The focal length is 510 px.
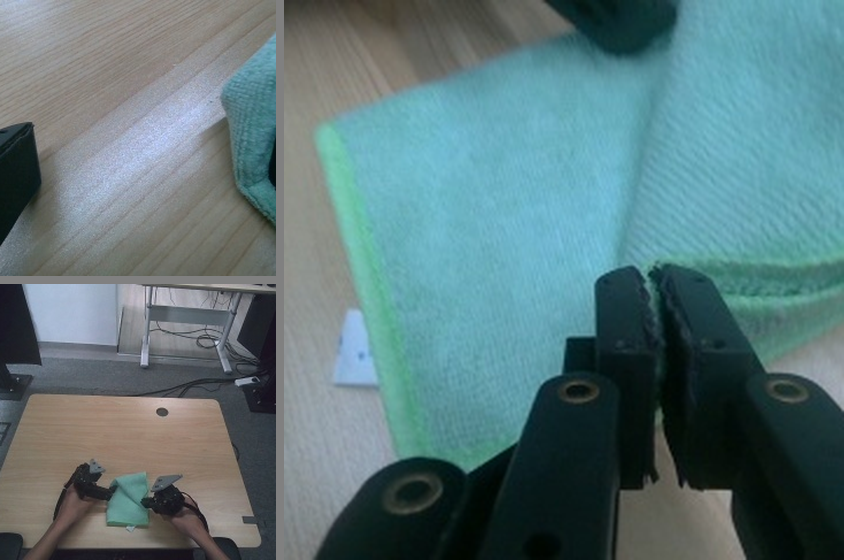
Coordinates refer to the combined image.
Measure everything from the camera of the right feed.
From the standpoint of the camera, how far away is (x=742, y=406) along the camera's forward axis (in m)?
0.067

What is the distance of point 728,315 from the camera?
0.080 metres

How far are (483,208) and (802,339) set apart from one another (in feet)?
0.297

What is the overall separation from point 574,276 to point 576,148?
47 millimetres

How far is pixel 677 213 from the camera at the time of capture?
0.112 m

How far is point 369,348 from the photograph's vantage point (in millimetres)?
139

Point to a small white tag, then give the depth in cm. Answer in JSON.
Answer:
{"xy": [353, 351], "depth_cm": 14.4}

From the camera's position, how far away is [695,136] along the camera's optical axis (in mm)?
118

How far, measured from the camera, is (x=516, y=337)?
118 mm

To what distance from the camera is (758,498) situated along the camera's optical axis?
65mm

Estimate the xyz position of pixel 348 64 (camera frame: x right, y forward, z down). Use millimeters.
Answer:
(-80, 196, -81)

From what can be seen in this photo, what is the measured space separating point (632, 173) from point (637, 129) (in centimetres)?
1.8

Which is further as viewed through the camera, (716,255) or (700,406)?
(716,255)

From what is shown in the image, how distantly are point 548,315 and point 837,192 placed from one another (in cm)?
6.7

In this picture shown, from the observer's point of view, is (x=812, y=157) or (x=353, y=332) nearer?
(x=812, y=157)

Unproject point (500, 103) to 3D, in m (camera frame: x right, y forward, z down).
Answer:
(-0.021, 0.168, -0.058)

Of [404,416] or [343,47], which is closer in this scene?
[404,416]

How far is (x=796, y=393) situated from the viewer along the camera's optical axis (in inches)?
2.60
